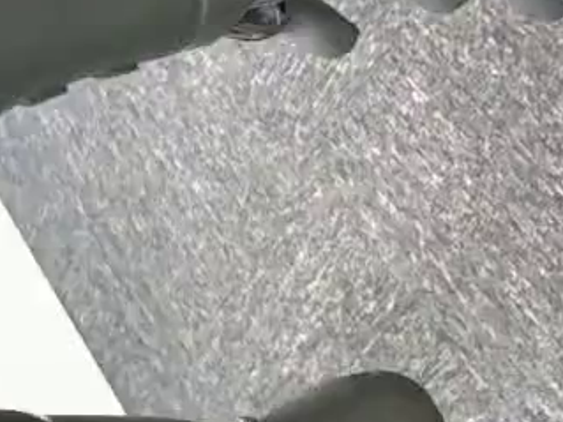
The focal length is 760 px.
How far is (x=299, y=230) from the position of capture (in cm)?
92.9

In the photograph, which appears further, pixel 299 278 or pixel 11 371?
pixel 11 371

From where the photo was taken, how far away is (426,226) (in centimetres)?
78.6

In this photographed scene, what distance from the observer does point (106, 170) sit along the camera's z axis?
1216 millimetres

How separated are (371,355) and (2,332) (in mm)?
742

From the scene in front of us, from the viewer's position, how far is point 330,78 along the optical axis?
2.791ft

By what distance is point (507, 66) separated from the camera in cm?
68.1

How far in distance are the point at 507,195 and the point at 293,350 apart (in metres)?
0.39

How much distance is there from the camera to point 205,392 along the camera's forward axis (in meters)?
1.13

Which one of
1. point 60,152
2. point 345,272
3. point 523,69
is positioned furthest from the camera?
point 60,152

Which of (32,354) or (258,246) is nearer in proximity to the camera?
(258,246)

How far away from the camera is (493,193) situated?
71.8 centimetres

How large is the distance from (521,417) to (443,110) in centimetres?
32.2

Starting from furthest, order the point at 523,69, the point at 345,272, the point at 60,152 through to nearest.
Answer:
the point at 60,152, the point at 345,272, the point at 523,69

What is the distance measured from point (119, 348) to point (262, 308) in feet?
1.19

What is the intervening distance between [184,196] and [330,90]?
317mm

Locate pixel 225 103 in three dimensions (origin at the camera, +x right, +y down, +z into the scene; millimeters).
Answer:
(-66, -136, 989)

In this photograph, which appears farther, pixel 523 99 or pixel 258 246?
pixel 258 246

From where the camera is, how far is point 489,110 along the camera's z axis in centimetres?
70.4

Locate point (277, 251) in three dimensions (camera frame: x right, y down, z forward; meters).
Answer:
(0.000, 0.050, 0.965)

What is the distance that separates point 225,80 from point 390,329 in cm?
37.7

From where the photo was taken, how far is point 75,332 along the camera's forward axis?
138.5cm

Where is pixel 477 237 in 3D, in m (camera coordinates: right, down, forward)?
(0.196, 0.027, 0.740)
